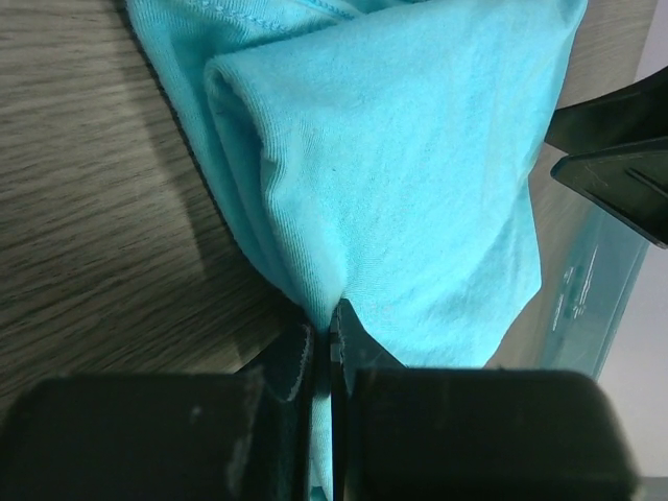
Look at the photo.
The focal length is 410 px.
am i right that the spot at pixel column 646, row 434 is further from camera than the spot at pixel column 595, row 16
Answer yes or no. Yes
Please compute the straight-line distance between the spot at pixel column 571, row 183 and the spot at pixel column 236, row 408. Tell me briefly. I'd say 25.3 centimeters.
Need the closer of the spot at pixel column 215, row 478 and the spot at pixel column 571, row 183 to the camera. Tell me briefly. Closer: the spot at pixel column 215, row 478
i need the depth for the spot at pixel column 165, row 132
Tell me briefly. Maybe 9.6 centimeters.
Give me the range from the camera to the spot at pixel column 185, row 402. Tell me briefly. That's 3.2 centimeters.
